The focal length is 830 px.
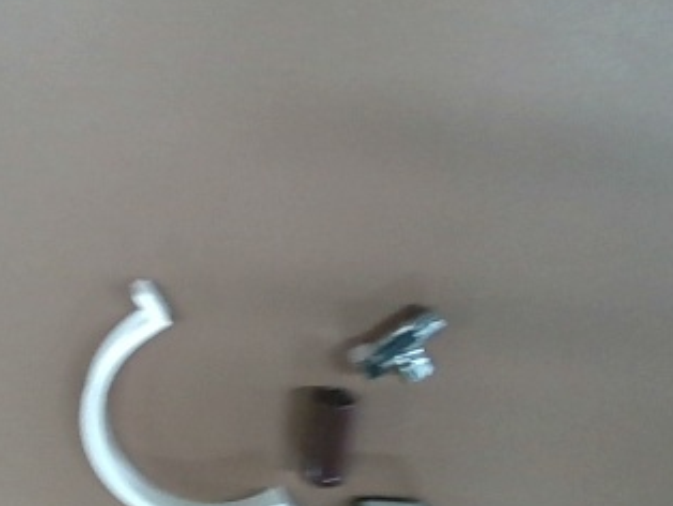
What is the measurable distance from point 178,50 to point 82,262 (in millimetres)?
141

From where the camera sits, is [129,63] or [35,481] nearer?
[129,63]

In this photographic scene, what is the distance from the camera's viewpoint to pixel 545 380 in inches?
22.80

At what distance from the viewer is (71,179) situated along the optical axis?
48.9 cm

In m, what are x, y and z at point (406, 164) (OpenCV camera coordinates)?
(0.041, -0.054, 0.522)

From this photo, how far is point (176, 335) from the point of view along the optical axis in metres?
0.53

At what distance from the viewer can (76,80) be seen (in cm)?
47.5

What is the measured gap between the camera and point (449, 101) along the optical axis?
0.52 metres

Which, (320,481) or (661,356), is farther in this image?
(661,356)

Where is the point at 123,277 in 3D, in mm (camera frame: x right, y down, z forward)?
(-134, 15, 511)

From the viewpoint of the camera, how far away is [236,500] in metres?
0.56

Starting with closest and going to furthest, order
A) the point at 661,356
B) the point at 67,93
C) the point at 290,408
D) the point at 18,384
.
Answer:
the point at 67,93 → the point at 18,384 → the point at 290,408 → the point at 661,356

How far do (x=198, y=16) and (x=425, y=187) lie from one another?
17.1 centimetres

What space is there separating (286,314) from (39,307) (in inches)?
6.18

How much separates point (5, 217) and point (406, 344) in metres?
0.26

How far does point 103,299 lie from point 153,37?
162 millimetres

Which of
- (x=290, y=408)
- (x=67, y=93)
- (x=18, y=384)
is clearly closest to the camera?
(x=67, y=93)

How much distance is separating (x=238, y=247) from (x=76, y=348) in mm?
124

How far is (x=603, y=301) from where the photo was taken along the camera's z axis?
570 mm

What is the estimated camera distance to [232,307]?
0.53 m

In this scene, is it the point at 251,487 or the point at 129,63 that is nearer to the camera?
the point at 129,63

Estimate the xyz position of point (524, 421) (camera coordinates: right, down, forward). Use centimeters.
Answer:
(12.7, 11.6, 58.5)

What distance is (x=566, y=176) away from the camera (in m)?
0.54
